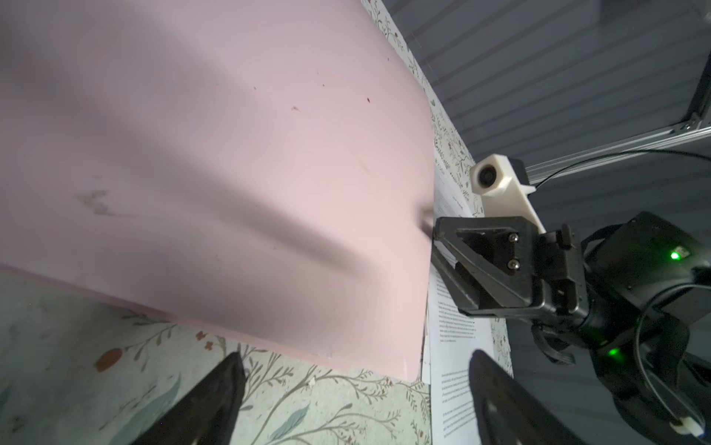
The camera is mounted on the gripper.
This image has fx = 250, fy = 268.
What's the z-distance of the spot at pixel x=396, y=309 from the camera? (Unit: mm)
166 millimeters

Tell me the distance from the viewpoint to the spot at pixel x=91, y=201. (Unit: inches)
3.2 inches

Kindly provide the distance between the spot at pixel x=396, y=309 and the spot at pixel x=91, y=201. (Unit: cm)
15.3 centimeters

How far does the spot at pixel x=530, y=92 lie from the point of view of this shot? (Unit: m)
0.550 meters

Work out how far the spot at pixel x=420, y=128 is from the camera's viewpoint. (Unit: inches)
9.9 inches

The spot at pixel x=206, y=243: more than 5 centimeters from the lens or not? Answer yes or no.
yes

